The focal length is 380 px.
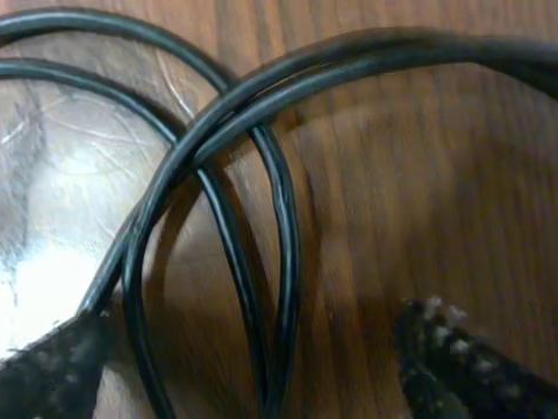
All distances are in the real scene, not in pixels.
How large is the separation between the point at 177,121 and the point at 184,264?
0.036 m

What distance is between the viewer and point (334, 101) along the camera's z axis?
0.310 ft

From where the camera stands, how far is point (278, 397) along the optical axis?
9.5 cm

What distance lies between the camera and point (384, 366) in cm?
10.0

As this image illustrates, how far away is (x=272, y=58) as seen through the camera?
0.092m

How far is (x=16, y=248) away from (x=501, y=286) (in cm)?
12.4

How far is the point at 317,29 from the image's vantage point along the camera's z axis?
0.305 ft

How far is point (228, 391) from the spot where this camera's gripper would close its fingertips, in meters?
0.013

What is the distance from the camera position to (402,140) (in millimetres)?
97

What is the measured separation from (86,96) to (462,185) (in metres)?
0.096

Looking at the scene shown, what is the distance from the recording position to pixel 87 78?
3.44 inches

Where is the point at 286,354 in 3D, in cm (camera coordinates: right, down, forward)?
(0.2, 3.6, 9.4)

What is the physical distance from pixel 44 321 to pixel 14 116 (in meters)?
0.053

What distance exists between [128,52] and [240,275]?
6.1 centimetres

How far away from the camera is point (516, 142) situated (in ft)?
0.325

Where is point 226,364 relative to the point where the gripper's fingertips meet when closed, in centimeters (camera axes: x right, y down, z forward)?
(-0.4, 0.6, 0.2)

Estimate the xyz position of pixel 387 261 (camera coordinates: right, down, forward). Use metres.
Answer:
(0.027, 0.013, 0.098)

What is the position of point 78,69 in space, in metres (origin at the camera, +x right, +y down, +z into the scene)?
(-0.050, -0.035, 0.089)

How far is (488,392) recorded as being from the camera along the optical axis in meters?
0.065

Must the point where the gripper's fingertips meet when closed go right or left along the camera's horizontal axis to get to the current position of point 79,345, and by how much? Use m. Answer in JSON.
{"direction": "left", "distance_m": 0.034}

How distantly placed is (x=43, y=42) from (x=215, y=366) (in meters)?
0.092
